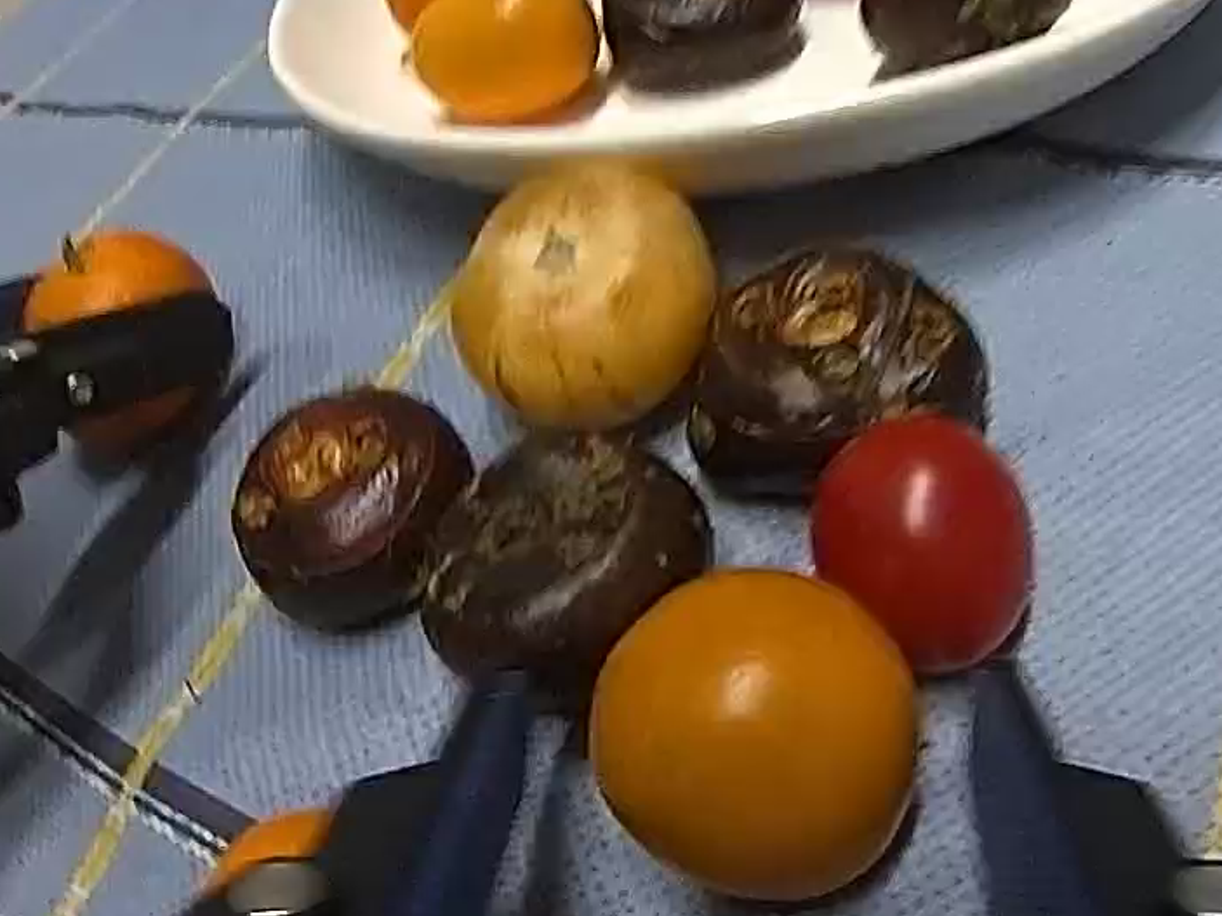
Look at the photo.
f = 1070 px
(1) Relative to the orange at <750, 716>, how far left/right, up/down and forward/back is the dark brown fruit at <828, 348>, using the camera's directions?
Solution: Right by 11 mm, up by 40 mm, forward by 46 mm
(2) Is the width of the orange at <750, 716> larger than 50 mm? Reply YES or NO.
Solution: NO
